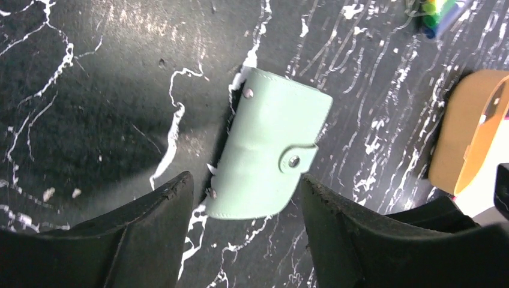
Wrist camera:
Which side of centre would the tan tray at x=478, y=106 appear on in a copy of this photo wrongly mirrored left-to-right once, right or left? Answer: left
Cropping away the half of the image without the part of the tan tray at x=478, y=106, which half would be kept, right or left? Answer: right
